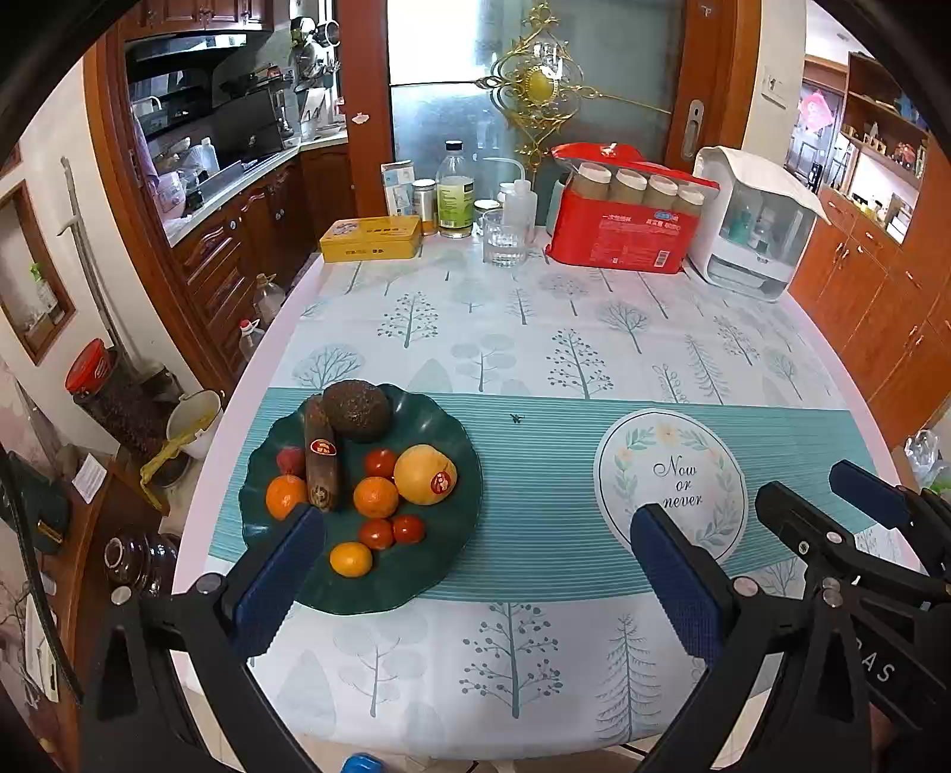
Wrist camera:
To keep the white appliance seen at [755, 226] in view, which half of the photo should you cover, the right or left? -> Left
If the robot shifts sideways to the camera's right, does it go away from or toward the brown banana seen at [320, 461]? -> Away from
If a sensor reports each object's distance from the lens in meters, which reading would be higher, the white appliance seen at [755, 226] or the brown banana seen at [320, 461]? -> The white appliance
Seen by the camera, which item is not farther left, the white appliance seen at [755, 226] or the yellow grapefruit seen at [424, 475]? -> The white appliance
